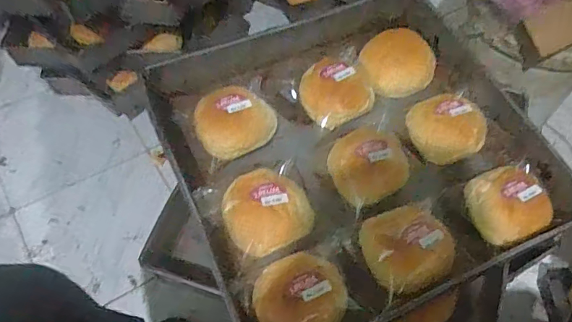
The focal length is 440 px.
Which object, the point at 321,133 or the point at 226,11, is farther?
the point at 226,11

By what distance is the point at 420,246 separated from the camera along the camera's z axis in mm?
442

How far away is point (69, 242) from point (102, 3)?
0.47m

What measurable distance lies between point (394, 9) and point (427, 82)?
0.13m

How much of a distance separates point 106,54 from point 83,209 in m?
0.33

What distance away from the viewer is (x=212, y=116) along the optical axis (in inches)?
21.37

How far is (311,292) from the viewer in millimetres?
430

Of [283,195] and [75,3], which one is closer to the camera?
[283,195]

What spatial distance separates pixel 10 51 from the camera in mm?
1033

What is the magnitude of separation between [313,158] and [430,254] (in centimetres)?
19.5

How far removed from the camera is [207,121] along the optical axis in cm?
54.2

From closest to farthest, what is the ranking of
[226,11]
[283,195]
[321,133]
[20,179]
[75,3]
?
[283,195]
[321,133]
[75,3]
[20,179]
[226,11]

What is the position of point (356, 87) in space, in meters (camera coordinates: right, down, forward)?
(0.093, -0.093, 0.568)

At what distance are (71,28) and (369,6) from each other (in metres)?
0.61

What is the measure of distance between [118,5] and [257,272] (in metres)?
0.68

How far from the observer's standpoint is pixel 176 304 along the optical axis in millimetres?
836

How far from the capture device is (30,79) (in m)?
1.13

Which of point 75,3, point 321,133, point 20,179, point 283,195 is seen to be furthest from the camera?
point 20,179

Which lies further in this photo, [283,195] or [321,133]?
[321,133]

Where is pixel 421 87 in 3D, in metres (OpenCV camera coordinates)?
(0.187, -0.099, 0.592)

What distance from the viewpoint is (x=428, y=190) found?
0.51 m

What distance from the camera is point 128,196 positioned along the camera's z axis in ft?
3.23

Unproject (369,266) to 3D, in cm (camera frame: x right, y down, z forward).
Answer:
(9.0, 11.3, 45.6)
